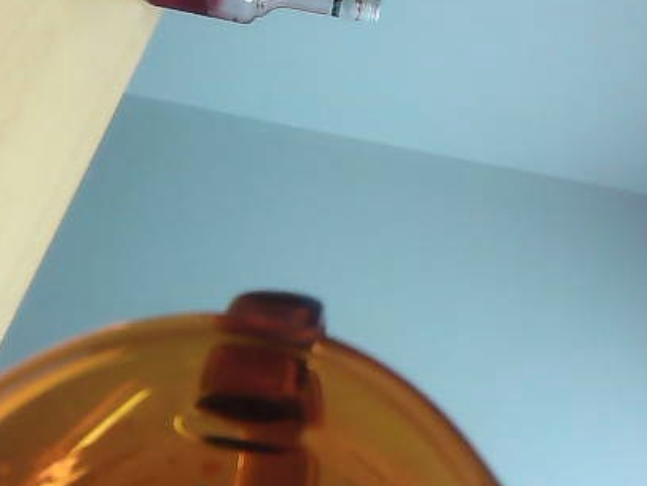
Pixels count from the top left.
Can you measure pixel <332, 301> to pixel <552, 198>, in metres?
approximately 0.804 metres
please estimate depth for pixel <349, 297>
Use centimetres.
approximately 198.3 centimetres
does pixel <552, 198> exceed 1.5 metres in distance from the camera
yes
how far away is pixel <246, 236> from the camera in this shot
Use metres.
approximately 2.075 metres
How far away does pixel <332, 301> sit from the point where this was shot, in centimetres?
approximately 196.7 centimetres
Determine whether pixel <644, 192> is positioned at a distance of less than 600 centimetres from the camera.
yes
